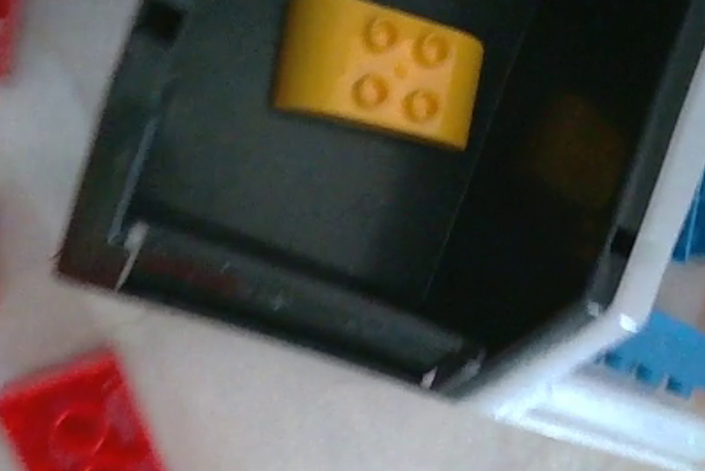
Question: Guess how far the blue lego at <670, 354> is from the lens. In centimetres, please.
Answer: Somewhere near 24.1 centimetres.

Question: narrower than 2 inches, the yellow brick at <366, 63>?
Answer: yes

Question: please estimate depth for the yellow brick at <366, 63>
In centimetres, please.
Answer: The depth is 19.7 centimetres.

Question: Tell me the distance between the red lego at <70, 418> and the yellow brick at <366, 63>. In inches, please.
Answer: About 4.9 inches.

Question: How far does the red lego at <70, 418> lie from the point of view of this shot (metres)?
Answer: 0.180 metres, roughly.

